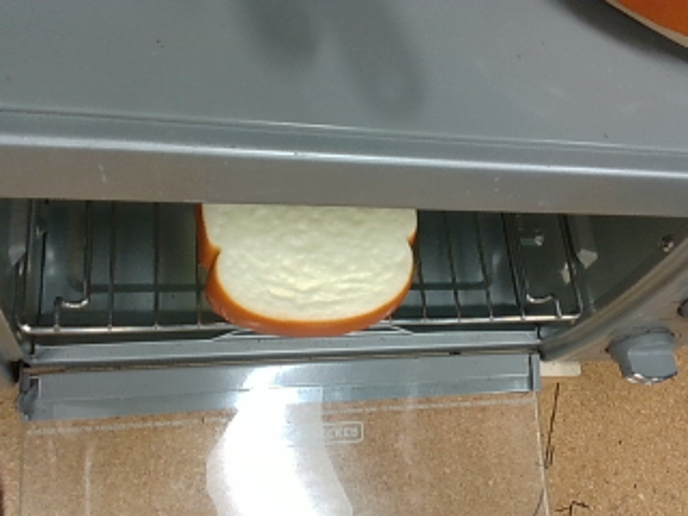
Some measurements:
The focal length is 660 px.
* **sensor-to-spot at (521, 302) distance:** 36.5 centimetres.
* **sensor-to-spot at (585, 121) distance:** 23.9 centimetres.
* **sensor-to-spot at (564, 134) distance:** 23.4 centimetres.
* **sensor-to-spot at (304, 443) distance:** 37.3 centimetres.
* **sensor-to-spot at (170, 345) distance:** 33.1 centimetres.
* **sensor-to-spot at (106, 226) distance:** 34.6 centimetres.
